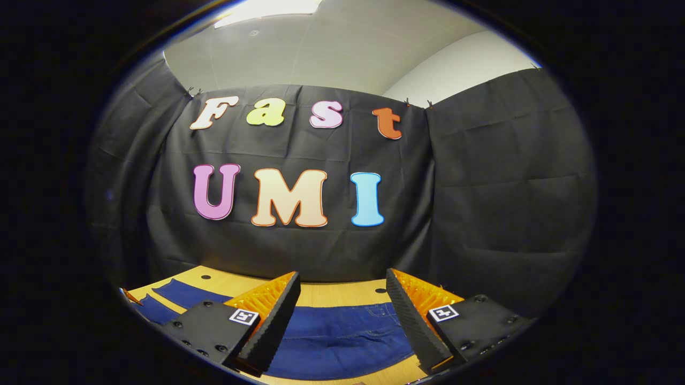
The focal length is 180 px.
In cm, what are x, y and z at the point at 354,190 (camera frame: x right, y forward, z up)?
(5.4, 86.1, 3.5)

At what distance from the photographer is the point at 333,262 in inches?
31.99

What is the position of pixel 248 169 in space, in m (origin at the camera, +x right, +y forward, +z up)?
(-0.462, 0.728, 0.148)

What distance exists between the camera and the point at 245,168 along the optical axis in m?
0.725

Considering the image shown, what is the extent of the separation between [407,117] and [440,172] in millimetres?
480

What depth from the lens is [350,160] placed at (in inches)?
34.13

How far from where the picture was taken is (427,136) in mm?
1025

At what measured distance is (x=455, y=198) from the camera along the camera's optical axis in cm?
85.8

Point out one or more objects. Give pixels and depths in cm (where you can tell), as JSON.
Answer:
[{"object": "jeans", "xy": [342, 334]}, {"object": "table", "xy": [342, 293], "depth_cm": 68.2}]

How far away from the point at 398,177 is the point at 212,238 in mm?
1078

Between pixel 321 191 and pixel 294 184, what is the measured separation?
139mm

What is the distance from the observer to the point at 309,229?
79.3 cm

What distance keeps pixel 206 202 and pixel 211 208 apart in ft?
0.143

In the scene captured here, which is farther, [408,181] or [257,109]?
[408,181]

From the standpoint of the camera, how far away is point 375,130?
36.07 inches

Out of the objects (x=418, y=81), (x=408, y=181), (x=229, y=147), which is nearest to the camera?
(x=229, y=147)

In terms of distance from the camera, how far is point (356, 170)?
87.1 centimetres

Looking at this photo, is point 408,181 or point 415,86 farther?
point 415,86
